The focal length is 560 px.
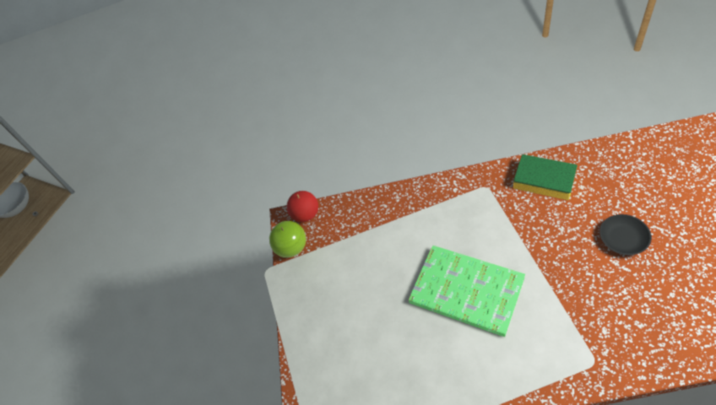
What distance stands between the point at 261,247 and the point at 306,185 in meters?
0.314

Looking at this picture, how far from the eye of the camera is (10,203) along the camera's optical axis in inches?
94.70

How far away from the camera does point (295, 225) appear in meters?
1.081

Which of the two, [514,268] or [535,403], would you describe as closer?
[535,403]

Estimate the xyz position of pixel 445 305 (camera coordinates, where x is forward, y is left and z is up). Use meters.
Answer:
(0.985, -0.155, -0.183)

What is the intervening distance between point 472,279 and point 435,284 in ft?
0.221

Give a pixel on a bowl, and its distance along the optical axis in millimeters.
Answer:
(626,234), 1018 millimeters

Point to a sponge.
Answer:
(545, 176)

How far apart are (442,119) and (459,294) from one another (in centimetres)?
140.9

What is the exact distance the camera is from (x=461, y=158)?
216.7 cm

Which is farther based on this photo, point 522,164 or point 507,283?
point 522,164

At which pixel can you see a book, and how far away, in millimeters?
(468, 289), 995 millimeters

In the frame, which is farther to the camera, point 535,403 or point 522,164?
point 522,164

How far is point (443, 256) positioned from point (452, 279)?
52 mm

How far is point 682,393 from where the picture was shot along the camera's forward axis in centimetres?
157.0

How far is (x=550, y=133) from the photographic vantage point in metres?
2.165

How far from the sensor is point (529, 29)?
251.6 cm

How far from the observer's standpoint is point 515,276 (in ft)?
3.265

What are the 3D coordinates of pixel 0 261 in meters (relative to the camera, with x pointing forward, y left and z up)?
(2.235, 1.437, -0.239)

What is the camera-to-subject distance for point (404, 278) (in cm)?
104.4
